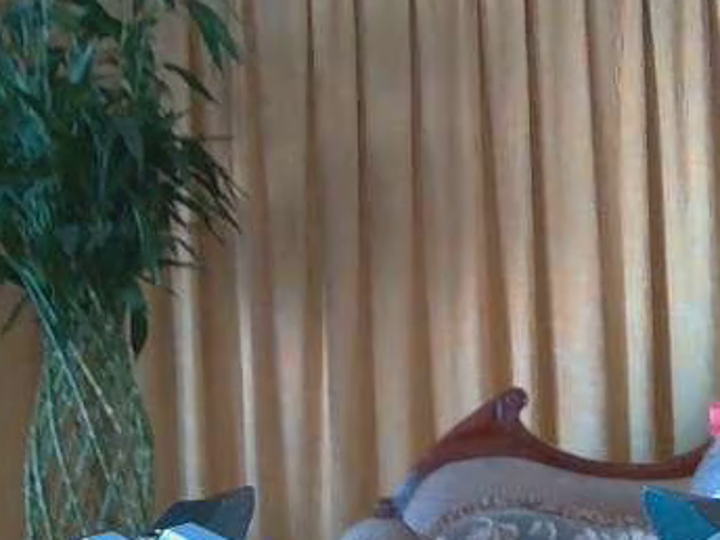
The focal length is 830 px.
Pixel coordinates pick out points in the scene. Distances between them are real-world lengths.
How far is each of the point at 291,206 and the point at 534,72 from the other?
86.3cm

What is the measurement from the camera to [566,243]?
247.5 centimetres

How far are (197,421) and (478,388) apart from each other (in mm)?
907

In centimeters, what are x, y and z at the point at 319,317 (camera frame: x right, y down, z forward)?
(-12.6, 15.2, 262.5)

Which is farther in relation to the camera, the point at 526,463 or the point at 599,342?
the point at 599,342

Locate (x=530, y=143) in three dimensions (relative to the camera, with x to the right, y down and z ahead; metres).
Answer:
(0.524, -0.386, 2.518)

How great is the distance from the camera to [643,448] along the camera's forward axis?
2.367 meters

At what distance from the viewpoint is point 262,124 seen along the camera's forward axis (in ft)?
8.834

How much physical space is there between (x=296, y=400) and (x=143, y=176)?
0.980 metres

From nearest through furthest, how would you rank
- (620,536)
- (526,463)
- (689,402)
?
(620,536), (526,463), (689,402)

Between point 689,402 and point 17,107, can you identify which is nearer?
point 17,107

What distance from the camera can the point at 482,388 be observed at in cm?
248.6

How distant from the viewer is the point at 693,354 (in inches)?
93.56

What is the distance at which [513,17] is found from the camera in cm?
254.7

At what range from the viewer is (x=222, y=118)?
2.718 meters

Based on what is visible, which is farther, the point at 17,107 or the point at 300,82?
the point at 300,82

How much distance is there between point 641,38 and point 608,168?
403mm

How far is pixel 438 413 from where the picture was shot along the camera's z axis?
2.532 meters

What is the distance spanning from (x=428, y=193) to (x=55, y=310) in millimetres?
1152

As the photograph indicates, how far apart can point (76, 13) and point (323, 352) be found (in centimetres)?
118.7

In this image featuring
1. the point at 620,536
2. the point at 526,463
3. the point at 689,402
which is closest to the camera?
the point at 620,536

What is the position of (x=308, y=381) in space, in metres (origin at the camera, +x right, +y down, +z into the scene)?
(-0.160, 0.358, 2.623)

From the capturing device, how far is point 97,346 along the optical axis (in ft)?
6.585
